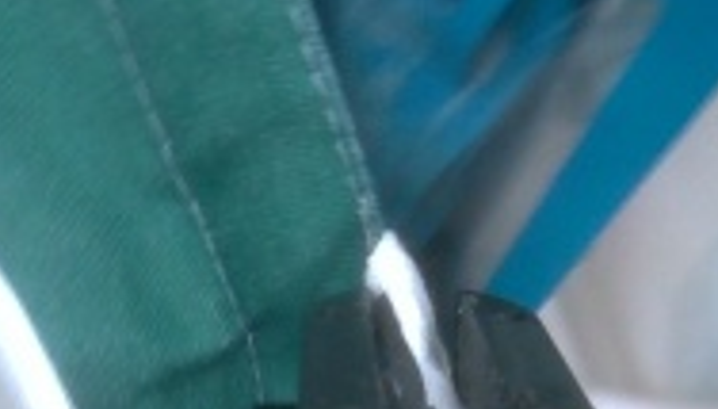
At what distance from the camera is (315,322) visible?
95mm

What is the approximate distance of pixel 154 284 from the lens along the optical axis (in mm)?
143

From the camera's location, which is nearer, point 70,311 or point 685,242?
point 70,311

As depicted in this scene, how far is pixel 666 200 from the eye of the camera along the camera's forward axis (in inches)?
10.67

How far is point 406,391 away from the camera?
0.087 metres

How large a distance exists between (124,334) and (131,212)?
0.022m

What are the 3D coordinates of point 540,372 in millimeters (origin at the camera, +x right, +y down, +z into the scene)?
(18, 17, 83)

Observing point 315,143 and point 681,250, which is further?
point 681,250

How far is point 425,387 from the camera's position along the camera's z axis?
0.293 ft

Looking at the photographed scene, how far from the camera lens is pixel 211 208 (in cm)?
14.1

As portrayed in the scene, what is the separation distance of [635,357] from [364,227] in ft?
0.467

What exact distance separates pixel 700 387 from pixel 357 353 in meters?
0.179

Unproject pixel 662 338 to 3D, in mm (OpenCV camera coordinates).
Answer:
(88, 39, 240)

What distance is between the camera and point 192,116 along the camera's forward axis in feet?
0.468

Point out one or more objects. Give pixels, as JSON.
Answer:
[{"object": "pouch", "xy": [597, 55]}]

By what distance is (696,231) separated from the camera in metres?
0.266

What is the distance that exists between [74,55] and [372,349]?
92 millimetres
